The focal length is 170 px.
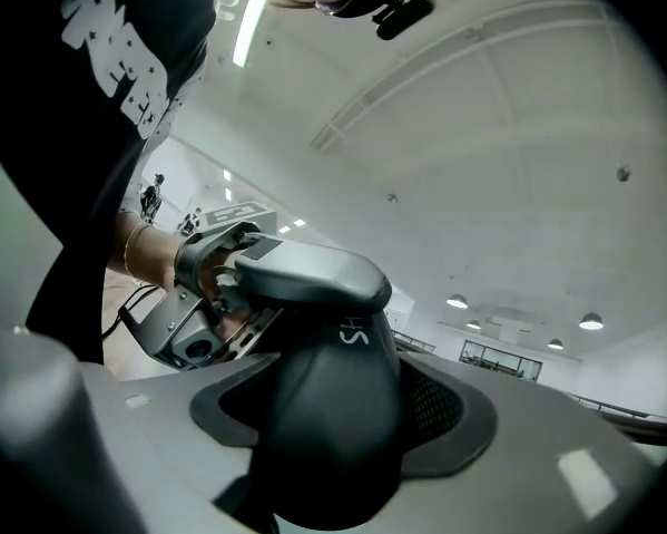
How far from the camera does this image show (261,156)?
102.94 inches

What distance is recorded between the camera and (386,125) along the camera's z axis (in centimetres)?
202.5

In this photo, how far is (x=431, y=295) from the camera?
5.415m

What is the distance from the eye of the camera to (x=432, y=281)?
4.951 metres

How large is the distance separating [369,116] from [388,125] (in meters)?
0.314

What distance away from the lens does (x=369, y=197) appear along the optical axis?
139.88 inches

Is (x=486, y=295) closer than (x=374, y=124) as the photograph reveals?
No

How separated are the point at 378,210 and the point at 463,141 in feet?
7.457

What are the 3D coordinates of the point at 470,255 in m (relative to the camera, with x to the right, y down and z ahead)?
(3.414, -0.286, 3.477)

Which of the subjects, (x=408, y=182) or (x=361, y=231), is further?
(x=361, y=231)

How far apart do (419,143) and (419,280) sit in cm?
406.0

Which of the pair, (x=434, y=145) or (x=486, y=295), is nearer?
(x=434, y=145)

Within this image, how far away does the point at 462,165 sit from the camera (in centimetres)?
199.4

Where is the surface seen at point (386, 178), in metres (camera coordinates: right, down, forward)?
(1.046, -1.742, 3.004)

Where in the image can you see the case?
[327,426]

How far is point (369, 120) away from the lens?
206.1 cm

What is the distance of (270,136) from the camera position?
2.492 meters

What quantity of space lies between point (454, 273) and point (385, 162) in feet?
12.376
